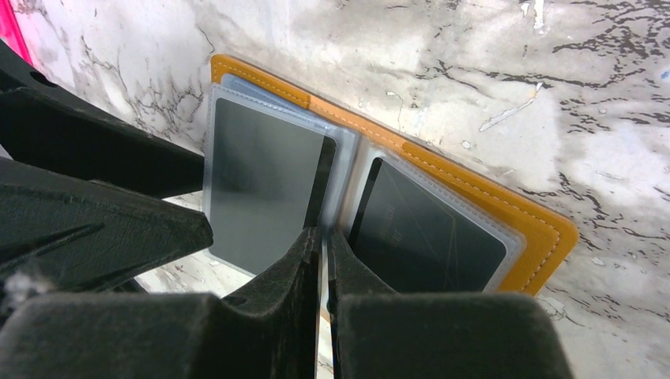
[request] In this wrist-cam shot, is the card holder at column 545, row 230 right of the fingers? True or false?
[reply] true
